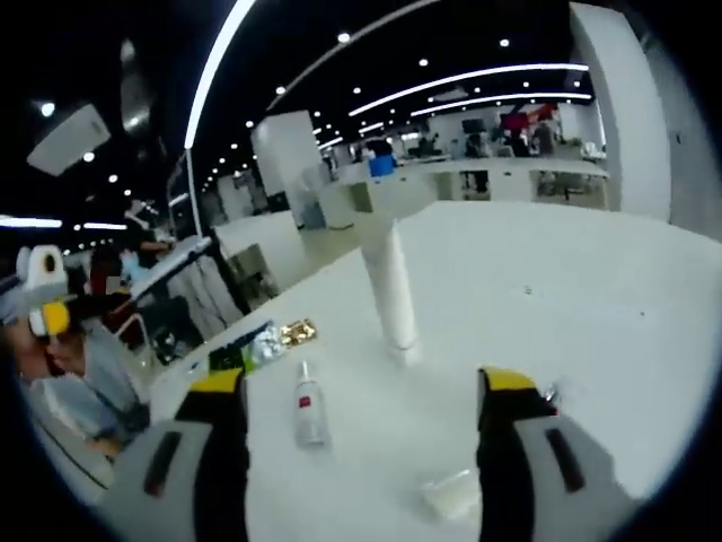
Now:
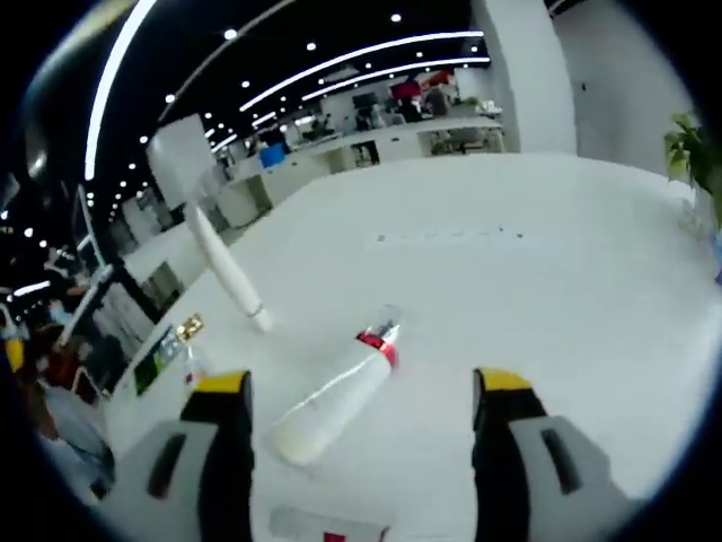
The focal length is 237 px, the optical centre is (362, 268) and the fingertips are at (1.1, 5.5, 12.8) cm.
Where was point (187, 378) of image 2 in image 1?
[303, 401]
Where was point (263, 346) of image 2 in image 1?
[395, 379]
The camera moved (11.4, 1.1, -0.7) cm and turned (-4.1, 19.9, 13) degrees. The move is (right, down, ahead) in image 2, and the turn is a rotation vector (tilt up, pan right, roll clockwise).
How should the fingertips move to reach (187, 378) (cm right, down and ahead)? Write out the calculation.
Match in image 1: (303, 401)
Lens distortion: too large to triangulate
Estimated depth ≈ 21.5 cm
Right of the camera ≈ -22.2 cm
Down from the camera ≈ 14.1 cm
Offset = (right, down, depth) − fingertips = (-22.2, 14.1, 21.5) − (1.1, 5.5, 12.8) = (-23.3, 8.6, 8.7) cm
Between the fingers? no
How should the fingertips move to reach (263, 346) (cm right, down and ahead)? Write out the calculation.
Match in image 1: (395, 379)
Lens distortion: too large to triangulate
Estimated depth ≈ 27.4 cm
Right of the camera ≈ -12.7 cm
Down from the camera ≈ 10.0 cm
Offset = (right, down, depth) − fingertips = (-12.7, 10.0, 27.4) − (1.1, 5.5, 12.8) = (-13.8, 4.5, 14.6) cm
Between the fingers? no
